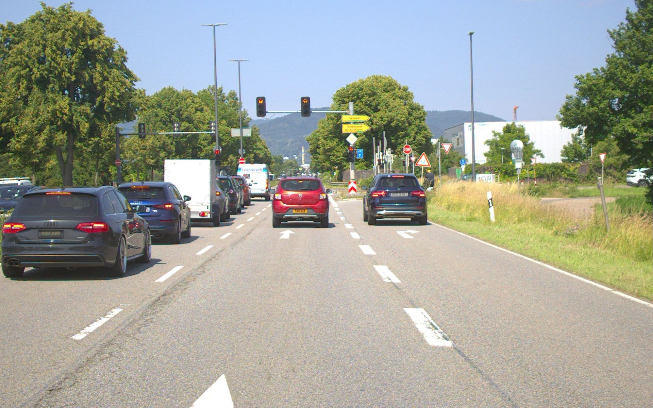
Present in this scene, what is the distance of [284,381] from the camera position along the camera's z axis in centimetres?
879

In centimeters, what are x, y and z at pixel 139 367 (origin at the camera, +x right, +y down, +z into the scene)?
(-151, 136, 953)

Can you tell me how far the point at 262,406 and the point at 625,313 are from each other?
21.2 ft

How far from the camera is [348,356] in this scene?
33.0 ft

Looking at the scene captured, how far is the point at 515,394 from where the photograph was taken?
834 cm

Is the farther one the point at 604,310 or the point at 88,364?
the point at 604,310

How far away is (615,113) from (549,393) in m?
36.7

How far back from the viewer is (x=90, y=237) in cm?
1695

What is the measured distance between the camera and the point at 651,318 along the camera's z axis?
41.6ft

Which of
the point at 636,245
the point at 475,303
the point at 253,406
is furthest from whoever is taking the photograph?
the point at 636,245

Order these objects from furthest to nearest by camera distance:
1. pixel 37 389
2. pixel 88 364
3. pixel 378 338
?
pixel 378 338, pixel 88 364, pixel 37 389

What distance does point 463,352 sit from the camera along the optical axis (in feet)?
33.6

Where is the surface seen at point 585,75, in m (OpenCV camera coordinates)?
(9.89, -4.68, 44.13)

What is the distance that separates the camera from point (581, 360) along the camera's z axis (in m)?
9.79

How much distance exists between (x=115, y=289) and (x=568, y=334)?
22.9 ft

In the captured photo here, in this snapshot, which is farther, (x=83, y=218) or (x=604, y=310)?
(x=83, y=218)

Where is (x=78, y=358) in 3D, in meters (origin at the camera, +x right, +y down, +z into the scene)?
(-2.09, 1.34, 9.92)

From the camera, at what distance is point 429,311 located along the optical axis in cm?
1337

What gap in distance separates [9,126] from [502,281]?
214ft

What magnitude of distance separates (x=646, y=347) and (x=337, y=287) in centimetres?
632

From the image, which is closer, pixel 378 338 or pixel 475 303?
pixel 378 338

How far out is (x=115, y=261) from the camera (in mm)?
17242

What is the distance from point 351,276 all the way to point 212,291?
3.07m
